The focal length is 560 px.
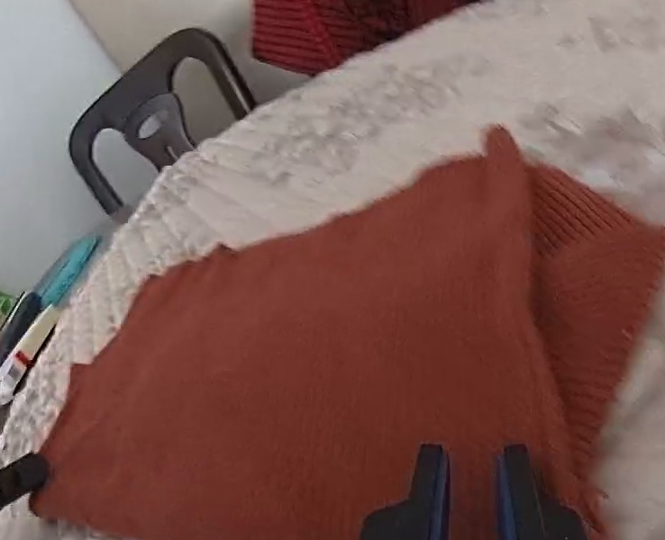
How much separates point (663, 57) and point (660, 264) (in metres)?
0.176

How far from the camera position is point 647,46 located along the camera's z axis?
270mm

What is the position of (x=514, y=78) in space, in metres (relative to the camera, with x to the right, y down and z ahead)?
(0.111, -0.126, 0.331)

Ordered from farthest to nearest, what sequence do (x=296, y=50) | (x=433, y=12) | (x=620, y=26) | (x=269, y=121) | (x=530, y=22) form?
(x=296, y=50), (x=433, y=12), (x=269, y=121), (x=530, y=22), (x=620, y=26)

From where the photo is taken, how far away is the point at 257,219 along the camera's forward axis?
1.323 ft

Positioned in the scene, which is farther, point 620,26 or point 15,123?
point 15,123

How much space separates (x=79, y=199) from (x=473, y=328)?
3.617 ft

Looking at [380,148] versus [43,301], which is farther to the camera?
[43,301]

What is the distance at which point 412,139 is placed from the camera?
345 millimetres

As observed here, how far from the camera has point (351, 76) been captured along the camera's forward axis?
56.1cm

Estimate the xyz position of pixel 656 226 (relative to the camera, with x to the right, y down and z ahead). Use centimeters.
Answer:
(10.1, -1.6, 15.5)

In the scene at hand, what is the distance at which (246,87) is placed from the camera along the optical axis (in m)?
0.857

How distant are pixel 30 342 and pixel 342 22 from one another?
0.618 metres

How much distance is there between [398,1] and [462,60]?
0.412m

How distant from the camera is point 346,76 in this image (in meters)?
0.575

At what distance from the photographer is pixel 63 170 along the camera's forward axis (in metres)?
1.074

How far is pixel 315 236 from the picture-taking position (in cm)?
29.3

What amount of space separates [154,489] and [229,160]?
0.423 meters

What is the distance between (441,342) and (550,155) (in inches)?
4.77

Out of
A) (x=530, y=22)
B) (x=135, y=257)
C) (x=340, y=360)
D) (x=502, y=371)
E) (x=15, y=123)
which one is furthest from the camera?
(x=15, y=123)

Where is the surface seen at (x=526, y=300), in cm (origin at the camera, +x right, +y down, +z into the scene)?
(5.8, 0.9, 16.0)

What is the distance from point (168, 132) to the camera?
0.938 meters

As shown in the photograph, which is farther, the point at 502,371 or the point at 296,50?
the point at 296,50
